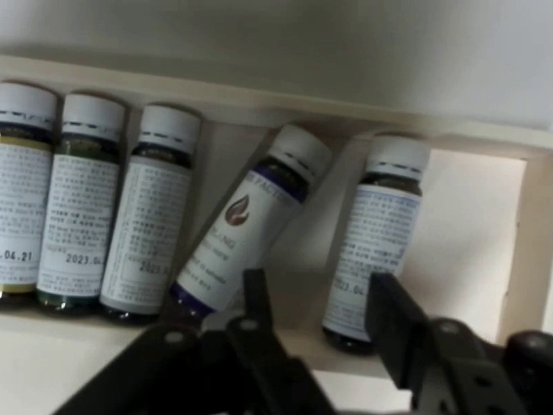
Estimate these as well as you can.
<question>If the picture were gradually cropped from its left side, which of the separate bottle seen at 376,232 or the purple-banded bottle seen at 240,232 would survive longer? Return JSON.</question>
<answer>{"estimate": "the separate bottle"}</answer>
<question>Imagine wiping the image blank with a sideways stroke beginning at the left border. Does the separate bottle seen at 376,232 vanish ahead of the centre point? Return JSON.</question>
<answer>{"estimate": "no"}</answer>
